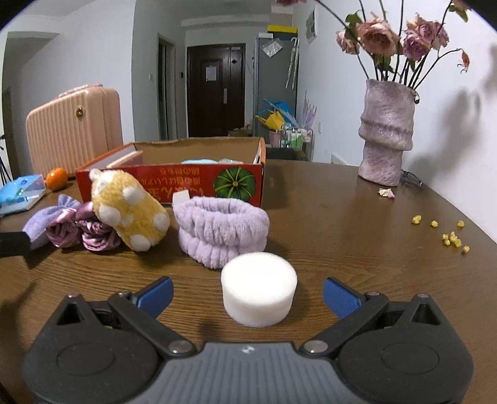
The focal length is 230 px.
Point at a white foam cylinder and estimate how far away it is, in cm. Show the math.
Location: (259, 287)
Opposite edges: (222, 293), (297, 285)
Size in the image = √((297 − 222)² + (293 − 285)²) = 75 px
True size ≈ 5.7 cm
Distance = focal length × true size / size in the image = 230 × 5.7 / 75 = 17.5 cm
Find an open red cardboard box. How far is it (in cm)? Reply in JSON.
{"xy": [199, 182], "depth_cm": 31.9}
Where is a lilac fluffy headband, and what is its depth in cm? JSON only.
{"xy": [217, 227], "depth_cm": 21.0}
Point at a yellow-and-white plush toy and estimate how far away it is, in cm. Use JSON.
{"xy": [130, 211], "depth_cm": 20.3}
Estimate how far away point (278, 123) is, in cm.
237.1
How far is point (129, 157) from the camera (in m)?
0.36
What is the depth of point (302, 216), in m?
0.33
